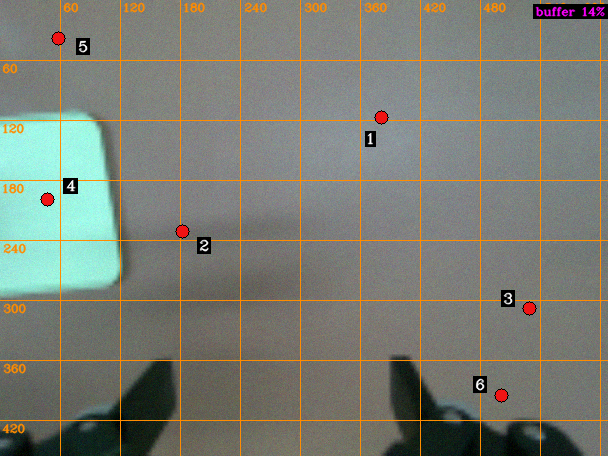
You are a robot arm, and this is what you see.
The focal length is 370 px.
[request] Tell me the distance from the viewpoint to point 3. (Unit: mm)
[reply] 580mm
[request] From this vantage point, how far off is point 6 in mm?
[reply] 600mm
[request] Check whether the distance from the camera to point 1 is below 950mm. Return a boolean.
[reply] true
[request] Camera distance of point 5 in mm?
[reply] 529mm
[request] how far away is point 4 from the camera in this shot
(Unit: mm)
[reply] 557mm
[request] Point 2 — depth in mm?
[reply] 566mm
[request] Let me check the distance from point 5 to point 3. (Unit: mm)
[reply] 822mm
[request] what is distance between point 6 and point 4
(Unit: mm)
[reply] 786mm
